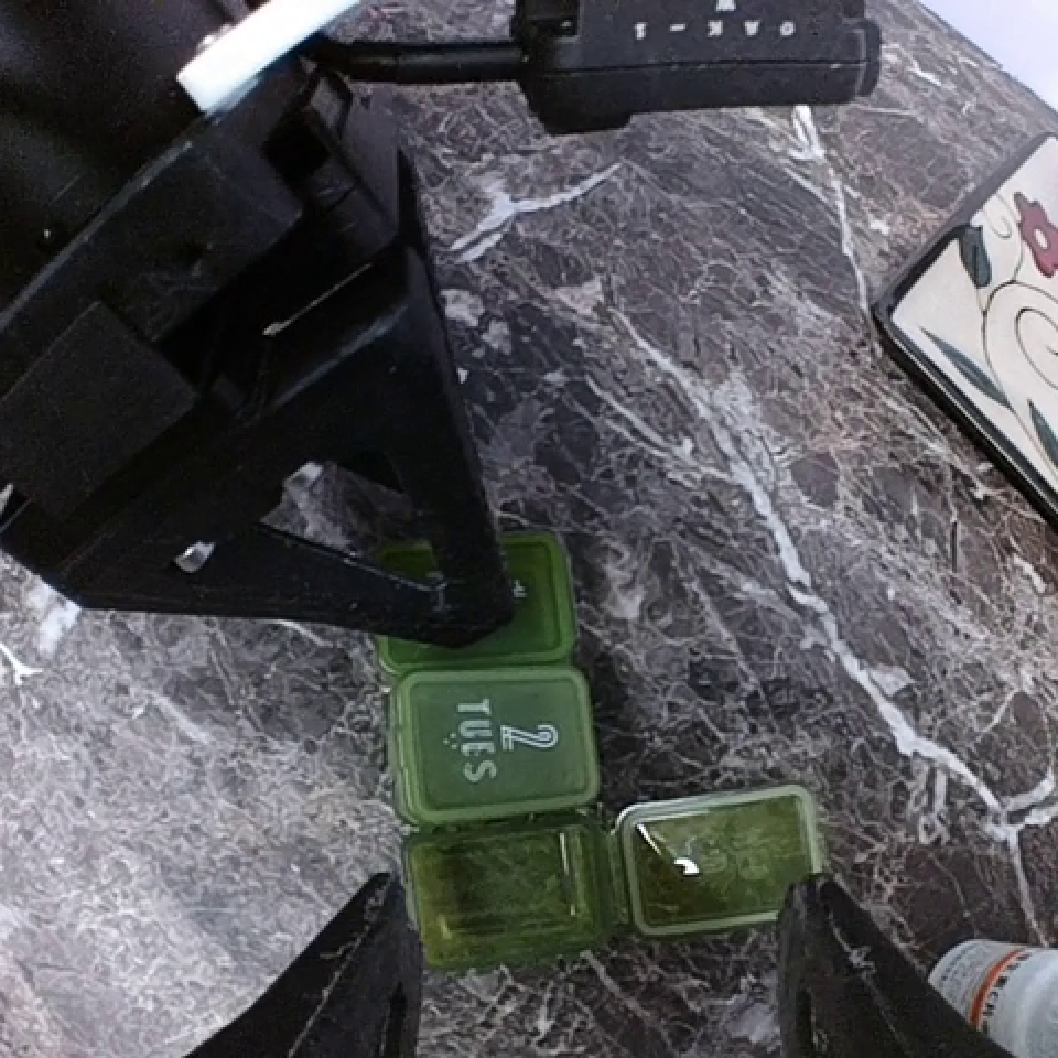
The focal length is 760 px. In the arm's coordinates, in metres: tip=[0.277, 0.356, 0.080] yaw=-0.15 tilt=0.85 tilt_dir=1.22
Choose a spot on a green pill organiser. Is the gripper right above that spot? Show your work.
Green pill organiser: pixel (536, 891)
Spot straight below the gripper: (547, 883)
Gap right in the image ≈ -0.002 m
Gap up in the image ≈ -0.002 m
Image right, in the arm's axes = (cos(yaw), sin(yaw)) = (cos(-0.15), sin(-0.15)) = (0.989, -0.149)
Image up, in the arm's axes = (-sin(yaw), cos(yaw)) = (0.149, 0.989)
Move = gap right × image right + gap up × image up = -0.002 × (0.989, -0.149) + (-0.002) × (0.149, 0.989) = (-0.002, -0.002) m
New position = tip + move = (0.277, 0.356) + (-0.002, -0.002) = (0.275, 0.354) m
Length of the move = √((-0.002)² + (-0.002)²) = 0.003 m
Lined up (within 0.02 m)? 0.003 < 0.02, so yes
